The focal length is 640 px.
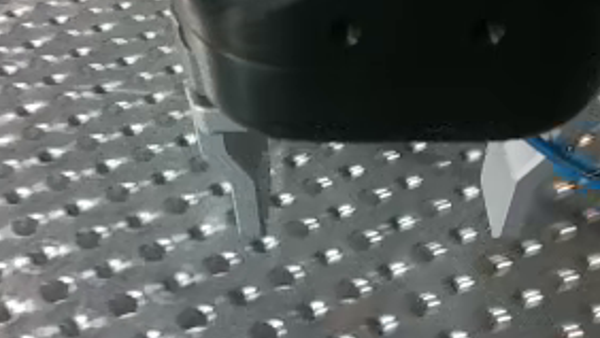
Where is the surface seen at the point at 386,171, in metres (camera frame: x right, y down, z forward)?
(0.030, 0.001, 0.226)

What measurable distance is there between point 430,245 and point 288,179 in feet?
0.17

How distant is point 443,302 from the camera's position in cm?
18.6

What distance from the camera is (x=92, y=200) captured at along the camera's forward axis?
210mm

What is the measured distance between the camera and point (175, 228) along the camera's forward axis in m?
0.20

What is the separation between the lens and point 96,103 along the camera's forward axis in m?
0.25

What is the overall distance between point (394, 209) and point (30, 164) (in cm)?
12.2

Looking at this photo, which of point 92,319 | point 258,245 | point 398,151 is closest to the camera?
point 92,319

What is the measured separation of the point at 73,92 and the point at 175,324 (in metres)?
0.12

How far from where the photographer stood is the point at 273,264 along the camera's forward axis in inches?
7.63

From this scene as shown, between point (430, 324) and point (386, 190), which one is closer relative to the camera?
point (430, 324)

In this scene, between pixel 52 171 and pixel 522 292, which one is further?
pixel 52 171

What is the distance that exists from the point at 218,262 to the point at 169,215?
25mm

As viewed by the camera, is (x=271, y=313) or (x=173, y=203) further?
(x=173, y=203)

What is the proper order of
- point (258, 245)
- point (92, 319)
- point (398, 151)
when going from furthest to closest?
point (398, 151) > point (258, 245) > point (92, 319)

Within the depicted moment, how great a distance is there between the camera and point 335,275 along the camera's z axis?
0.629ft

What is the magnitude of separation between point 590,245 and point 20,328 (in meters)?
0.17

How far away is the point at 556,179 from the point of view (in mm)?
225

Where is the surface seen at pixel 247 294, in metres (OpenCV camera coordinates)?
(-0.015, 0.036, 0.186)

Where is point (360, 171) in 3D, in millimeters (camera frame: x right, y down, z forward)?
(21, 1, 225)

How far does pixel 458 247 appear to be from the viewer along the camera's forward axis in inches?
7.92

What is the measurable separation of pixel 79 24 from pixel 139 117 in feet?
0.23

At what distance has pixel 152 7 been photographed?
0.30m
